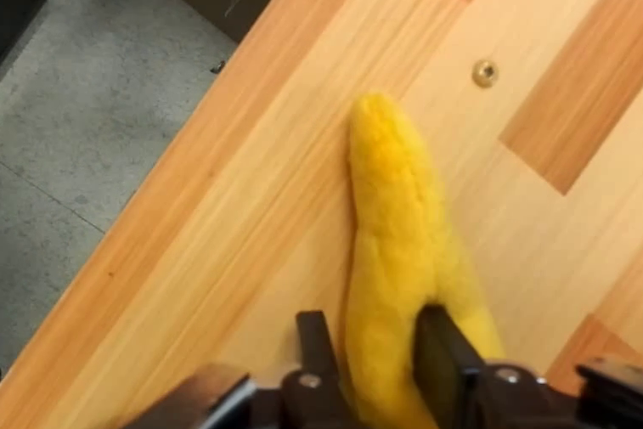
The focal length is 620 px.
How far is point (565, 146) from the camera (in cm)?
19.5
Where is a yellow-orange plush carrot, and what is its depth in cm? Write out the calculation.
Location: (399, 224)
Edges: (348, 282), (478, 286)
Span in pixels = √((478 − 348)² + (286 − 282)²) = 130 px
Physical span ≈ 3.6 cm
Depth = focal length × physical span ÷ span in pixels = 620 × 3.6 ÷ 130 = 17.2 cm
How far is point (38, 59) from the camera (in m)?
0.69
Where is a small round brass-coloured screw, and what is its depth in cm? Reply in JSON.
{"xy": [484, 73], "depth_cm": 18.7}
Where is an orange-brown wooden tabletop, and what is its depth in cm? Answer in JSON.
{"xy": [250, 259], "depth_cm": 18.2}
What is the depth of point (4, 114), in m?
0.70
